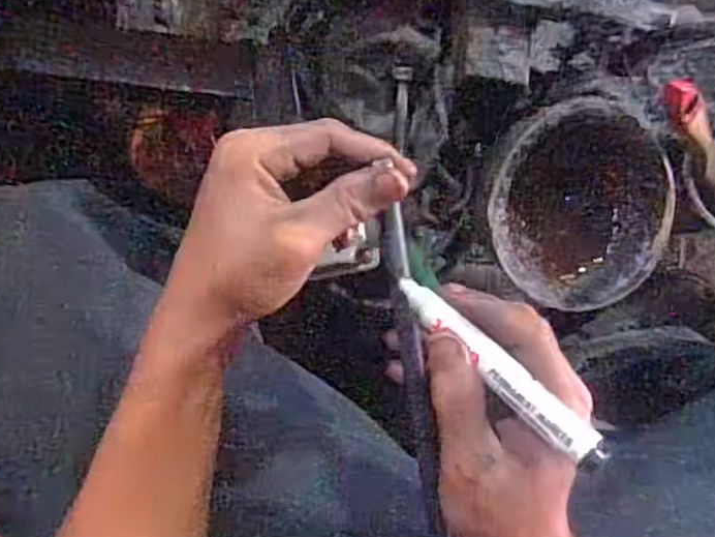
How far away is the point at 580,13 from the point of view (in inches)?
15.74

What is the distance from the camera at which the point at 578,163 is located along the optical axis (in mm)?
433

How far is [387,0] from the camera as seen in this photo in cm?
41.9

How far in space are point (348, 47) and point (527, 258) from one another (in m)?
0.175

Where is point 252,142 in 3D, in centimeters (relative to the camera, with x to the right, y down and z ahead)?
(-4.7, -5.8, 32.2)

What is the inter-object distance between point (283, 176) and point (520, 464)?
0.169 metres

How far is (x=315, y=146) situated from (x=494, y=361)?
0.427 feet

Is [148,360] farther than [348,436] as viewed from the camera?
No

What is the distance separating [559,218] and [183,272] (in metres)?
0.247

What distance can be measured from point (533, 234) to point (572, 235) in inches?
1.21

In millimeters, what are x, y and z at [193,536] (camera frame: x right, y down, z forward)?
(-81, 135, 356)

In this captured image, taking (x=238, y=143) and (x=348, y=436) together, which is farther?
(x=348, y=436)

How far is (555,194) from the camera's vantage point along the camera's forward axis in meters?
0.445

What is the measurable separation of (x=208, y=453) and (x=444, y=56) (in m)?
0.266

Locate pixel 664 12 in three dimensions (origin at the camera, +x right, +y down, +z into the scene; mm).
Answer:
(183, -151, 397)

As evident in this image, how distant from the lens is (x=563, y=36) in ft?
1.342

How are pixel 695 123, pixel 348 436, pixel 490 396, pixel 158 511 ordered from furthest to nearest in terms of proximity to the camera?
pixel 348 436 → pixel 695 123 → pixel 158 511 → pixel 490 396

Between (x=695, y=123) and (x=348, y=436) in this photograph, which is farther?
(x=348, y=436)

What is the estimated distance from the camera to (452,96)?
1.389ft

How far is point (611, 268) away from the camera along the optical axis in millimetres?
444

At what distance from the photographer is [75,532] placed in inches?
12.88

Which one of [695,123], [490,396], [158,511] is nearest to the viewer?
[490,396]

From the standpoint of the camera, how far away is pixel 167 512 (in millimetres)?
341
